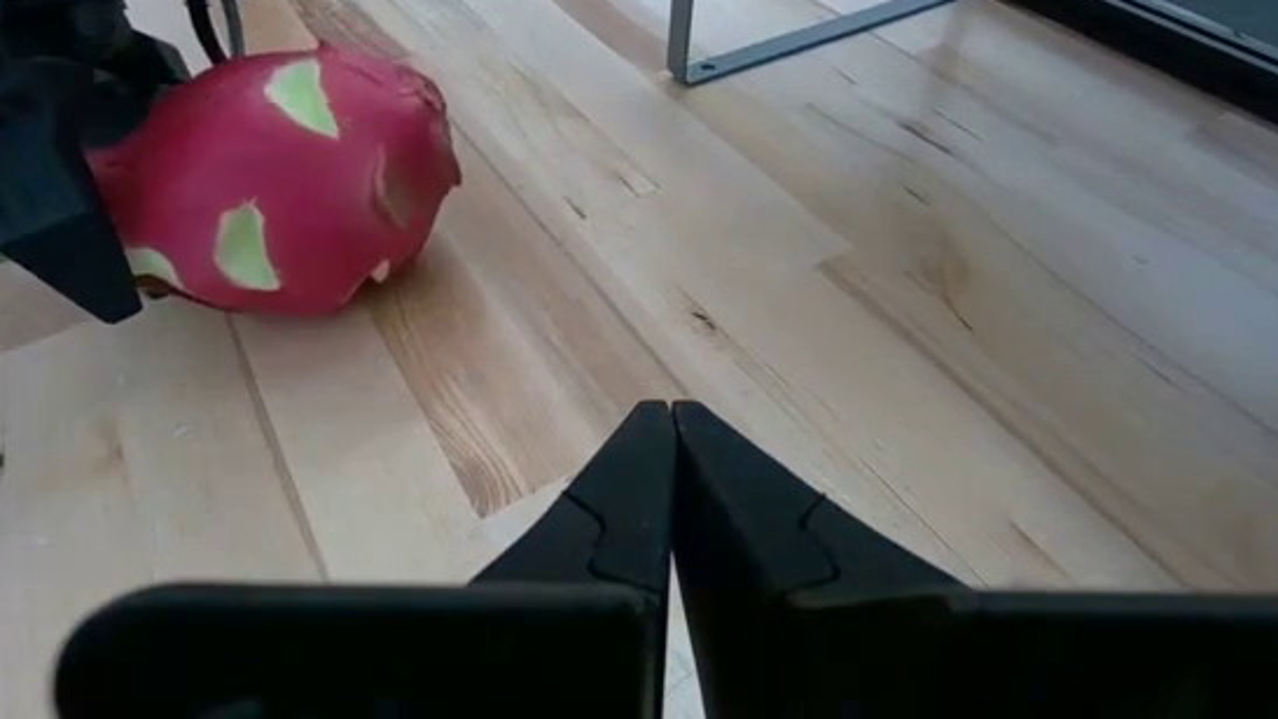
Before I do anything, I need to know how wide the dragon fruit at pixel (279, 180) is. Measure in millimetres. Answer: Edge to edge, the dragon fruit at pixel (279, 180) spans 107 millimetres.
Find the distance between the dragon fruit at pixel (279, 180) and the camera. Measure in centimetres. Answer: In this image, the depth of the dragon fruit at pixel (279, 180) is roughly 22.8 centimetres.
